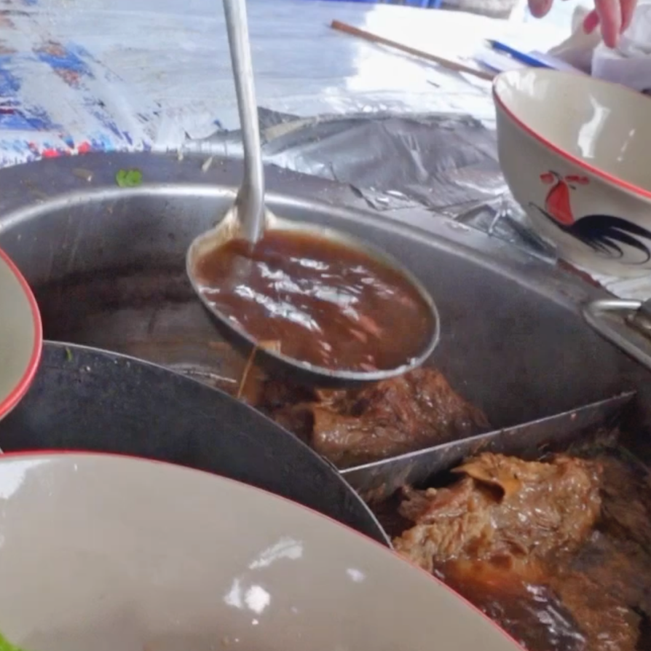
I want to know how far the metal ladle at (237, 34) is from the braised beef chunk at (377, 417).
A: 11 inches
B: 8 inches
B
